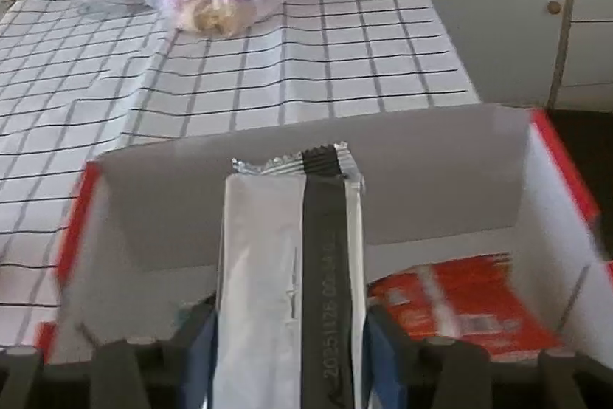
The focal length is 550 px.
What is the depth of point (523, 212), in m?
0.350
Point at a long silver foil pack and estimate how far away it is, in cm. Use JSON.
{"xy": [285, 394], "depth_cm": 11.4}
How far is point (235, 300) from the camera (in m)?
0.132
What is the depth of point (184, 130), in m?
0.514
